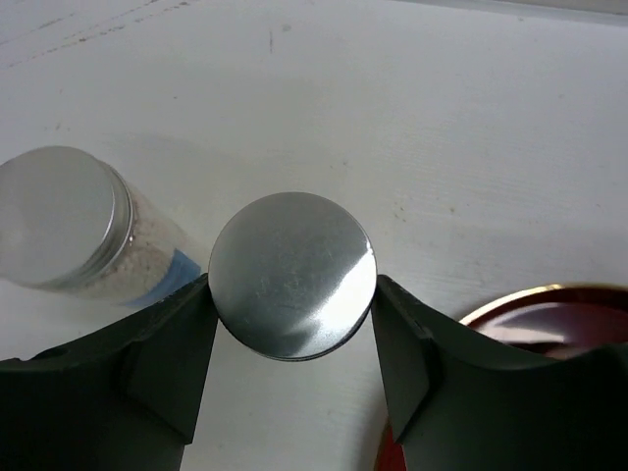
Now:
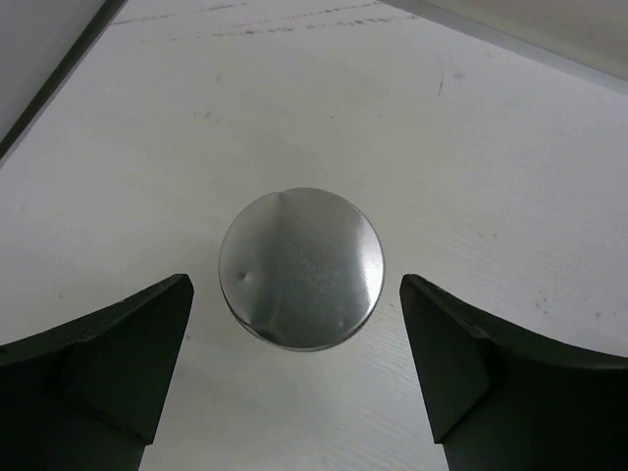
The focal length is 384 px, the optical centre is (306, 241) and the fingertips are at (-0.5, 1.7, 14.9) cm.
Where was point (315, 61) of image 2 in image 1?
[150, 51]
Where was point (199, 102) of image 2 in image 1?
[48, 117]
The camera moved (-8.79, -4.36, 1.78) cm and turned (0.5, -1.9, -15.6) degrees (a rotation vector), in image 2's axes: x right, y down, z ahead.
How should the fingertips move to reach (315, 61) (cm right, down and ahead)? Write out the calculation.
Match in image 1: (150, 51)
Lens distortion: small
Without the rotation = (150, 51) rotated by (-0.5, 1.9, 15.6) degrees = (220, 24)
Parallax in x = 220 - 315 = -95 px
Pixels from centre = 220 - 306 = -86 px
Depth = (focal length × move right - pixels from centre × move ahead) / parallax = (384 × (-8.79) - (-86) × 1.78) / (-95) = (-3375.36 - (-153.08)) / (-95) = -3222.28 / (-95) = 33.9 cm
Right of the camera ≈ 0.8 cm
Down from the camera ≈ -16.1 cm
From the fingertips = (right, down, depth) - fingertips = (0.8, -16.1, 33.9) - (-0.5, 1.7, 14.9) = (1.3, -17.8, 19.0) cm
Is that point where the fingertips would close? no
